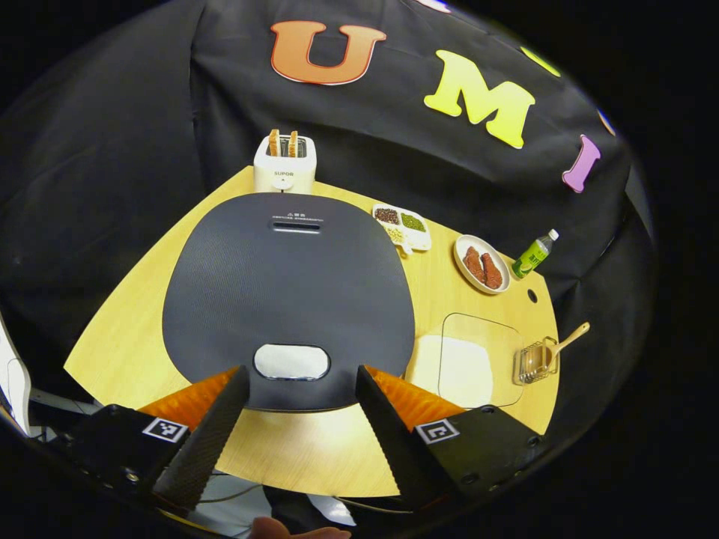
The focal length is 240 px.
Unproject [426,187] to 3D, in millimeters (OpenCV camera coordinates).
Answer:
(221, -286, 693)

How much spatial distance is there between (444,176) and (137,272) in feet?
2.711

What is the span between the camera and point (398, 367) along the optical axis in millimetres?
162

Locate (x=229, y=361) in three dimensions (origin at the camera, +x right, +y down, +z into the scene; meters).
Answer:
(-0.083, 0.071, 0.130)

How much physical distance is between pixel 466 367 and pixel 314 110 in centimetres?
77.2

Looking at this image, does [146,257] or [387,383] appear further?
[146,257]

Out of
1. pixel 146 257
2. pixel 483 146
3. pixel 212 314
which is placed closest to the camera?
pixel 212 314

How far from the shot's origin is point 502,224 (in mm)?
742

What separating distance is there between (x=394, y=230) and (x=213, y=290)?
0.450 m

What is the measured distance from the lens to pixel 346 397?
0.463 feet

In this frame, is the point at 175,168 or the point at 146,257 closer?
the point at 146,257

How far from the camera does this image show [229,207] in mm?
204

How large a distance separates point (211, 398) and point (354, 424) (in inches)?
10.02

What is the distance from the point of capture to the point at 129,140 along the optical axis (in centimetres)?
31.7

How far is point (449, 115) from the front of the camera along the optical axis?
1.678 ft

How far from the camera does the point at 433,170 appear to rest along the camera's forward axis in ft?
2.119

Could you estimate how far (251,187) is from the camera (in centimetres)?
52.4

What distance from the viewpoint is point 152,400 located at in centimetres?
18.0

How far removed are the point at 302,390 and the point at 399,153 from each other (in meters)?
0.689

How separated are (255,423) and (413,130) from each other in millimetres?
802

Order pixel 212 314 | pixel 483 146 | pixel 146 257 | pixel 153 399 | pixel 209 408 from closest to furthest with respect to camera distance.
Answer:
pixel 209 408 → pixel 212 314 → pixel 153 399 → pixel 146 257 → pixel 483 146

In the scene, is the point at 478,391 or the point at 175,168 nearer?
the point at 478,391

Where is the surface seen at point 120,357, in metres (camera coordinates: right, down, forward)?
(-0.339, 0.153, 0.193)
